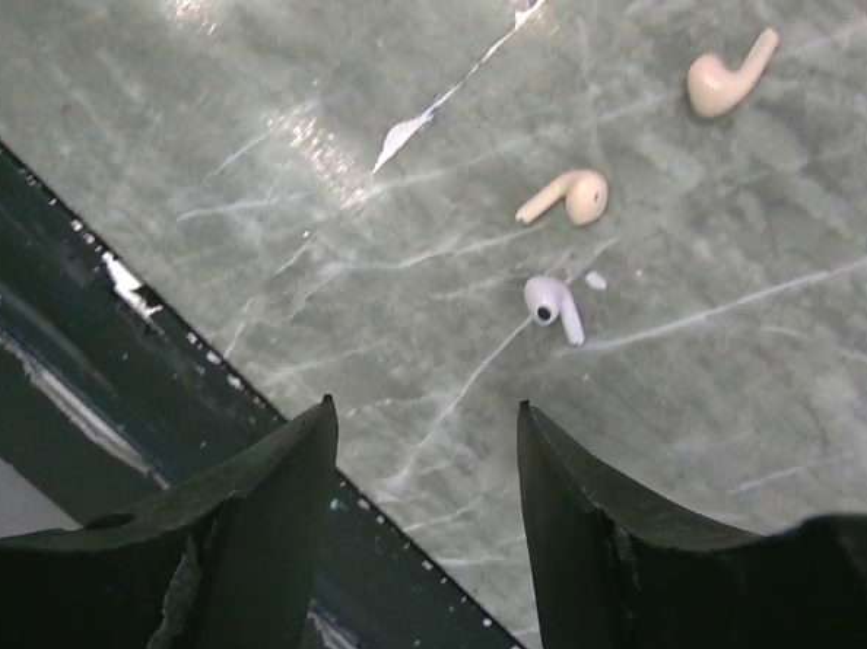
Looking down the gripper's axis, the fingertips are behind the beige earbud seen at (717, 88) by 9.3 cm.
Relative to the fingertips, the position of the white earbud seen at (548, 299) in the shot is higher.
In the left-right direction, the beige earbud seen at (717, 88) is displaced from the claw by 8.9 cm to the right.
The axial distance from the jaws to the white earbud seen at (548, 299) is 6.2 cm.
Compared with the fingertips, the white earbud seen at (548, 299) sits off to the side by 4.2 cm to the right.
